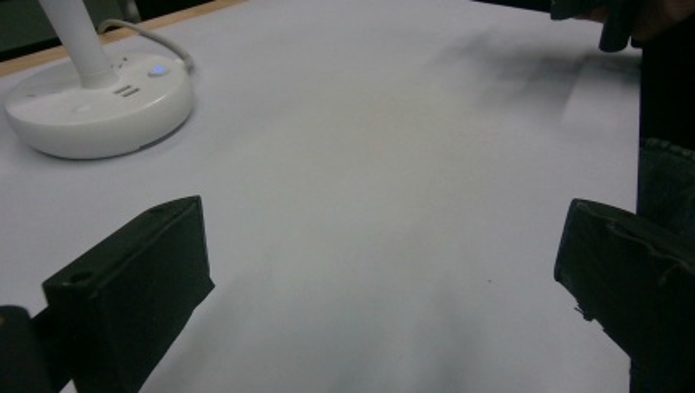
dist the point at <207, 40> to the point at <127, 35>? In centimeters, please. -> It's about 14.6 centimeters.
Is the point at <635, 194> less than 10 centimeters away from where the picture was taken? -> No
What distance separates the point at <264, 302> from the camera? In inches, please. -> About 6.5 inches from the camera.
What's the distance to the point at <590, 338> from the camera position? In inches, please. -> The depth is 6.1 inches.
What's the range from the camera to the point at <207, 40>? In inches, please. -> Around 15.8 inches.
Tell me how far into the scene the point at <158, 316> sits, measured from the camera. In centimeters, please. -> 7.2 centimeters.
